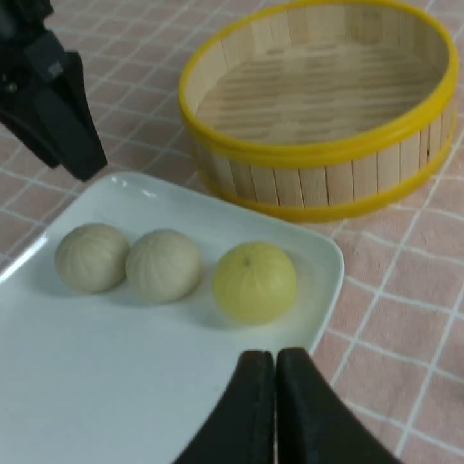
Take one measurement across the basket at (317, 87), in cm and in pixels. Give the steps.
True span ≈ 21.1 cm
Edge pixels: (181, 110), (455, 110)
Span in the image = 455 − 181 = 274 px
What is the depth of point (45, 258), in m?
0.447
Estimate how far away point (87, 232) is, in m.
0.403
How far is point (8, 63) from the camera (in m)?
0.322
